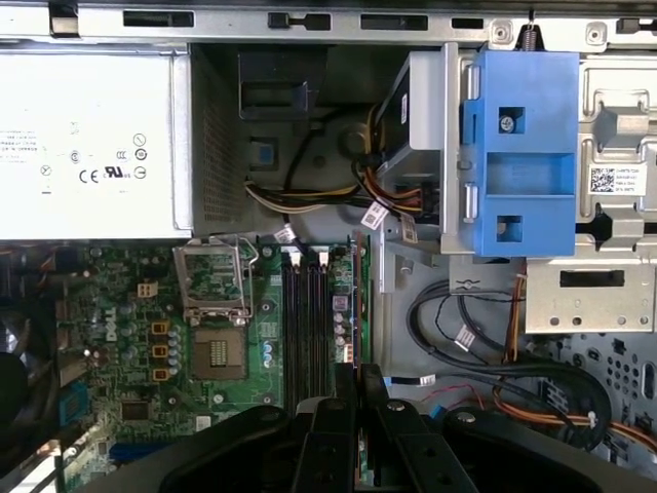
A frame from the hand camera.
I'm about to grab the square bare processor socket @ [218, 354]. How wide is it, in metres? 0.04 metres
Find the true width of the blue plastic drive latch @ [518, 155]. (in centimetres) 4 centimetres
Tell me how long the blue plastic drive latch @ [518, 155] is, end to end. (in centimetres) 8 centimetres
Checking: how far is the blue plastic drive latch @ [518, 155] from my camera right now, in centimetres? 16 centimetres
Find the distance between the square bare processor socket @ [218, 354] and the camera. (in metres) 0.32 metres
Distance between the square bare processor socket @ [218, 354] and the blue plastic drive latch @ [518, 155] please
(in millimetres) 255 millimetres
